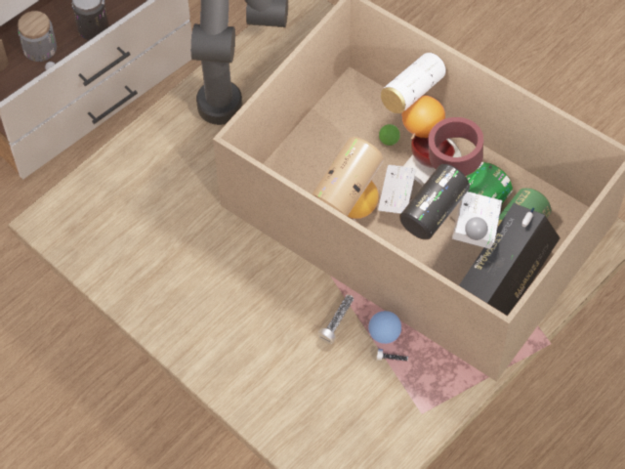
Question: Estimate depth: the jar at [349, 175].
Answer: ~2.71 m

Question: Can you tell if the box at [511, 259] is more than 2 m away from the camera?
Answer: yes

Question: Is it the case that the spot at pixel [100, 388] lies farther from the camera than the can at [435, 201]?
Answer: yes

